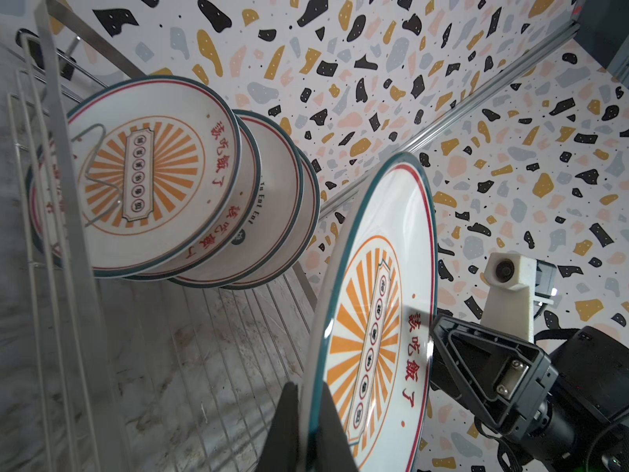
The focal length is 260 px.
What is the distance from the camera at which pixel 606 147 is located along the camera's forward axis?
2.316ft

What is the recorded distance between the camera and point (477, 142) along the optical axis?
805 millimetres

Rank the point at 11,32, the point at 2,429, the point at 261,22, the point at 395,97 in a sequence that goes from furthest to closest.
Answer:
the point at 395,97
the point at 261,22
the point at 11,32
the point at 2,429

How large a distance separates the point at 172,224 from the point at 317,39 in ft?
1.462

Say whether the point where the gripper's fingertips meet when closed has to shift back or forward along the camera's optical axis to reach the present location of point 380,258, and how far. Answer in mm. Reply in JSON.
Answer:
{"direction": "forward", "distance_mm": 64}

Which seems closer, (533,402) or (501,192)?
(533,402)

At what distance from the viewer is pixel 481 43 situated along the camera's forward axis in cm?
68.2

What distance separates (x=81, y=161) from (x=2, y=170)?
0.064m

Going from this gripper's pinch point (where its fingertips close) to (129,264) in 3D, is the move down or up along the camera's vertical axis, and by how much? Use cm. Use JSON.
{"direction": "up", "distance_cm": 3.5}

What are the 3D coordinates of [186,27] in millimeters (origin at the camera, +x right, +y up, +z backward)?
(-188, 283, -391)

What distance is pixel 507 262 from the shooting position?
0.858 ft

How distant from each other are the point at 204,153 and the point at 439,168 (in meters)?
0.769

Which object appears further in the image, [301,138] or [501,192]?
[501,192]

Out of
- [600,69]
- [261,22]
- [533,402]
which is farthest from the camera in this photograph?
[600,69]

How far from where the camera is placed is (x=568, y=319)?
2.079 ft

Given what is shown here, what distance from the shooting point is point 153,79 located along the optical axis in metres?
0.249

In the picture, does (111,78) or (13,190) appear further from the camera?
(111,78)

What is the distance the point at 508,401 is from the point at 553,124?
844 mm

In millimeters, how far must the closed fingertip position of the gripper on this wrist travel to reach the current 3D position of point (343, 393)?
39

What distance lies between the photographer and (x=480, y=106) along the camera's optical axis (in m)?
0.820

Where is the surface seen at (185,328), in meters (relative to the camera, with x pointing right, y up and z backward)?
(-0.150, -0.101, -0.295)

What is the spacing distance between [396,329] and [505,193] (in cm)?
74.7

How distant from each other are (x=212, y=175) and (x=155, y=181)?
50 mm

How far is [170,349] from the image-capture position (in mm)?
263

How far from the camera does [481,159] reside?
79.1 cm

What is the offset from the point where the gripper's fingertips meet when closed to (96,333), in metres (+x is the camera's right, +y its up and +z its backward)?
(-0.091, 0.015, -0.019)

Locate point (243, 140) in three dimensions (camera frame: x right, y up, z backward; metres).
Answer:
(-0.069, 0.085, -0.255)
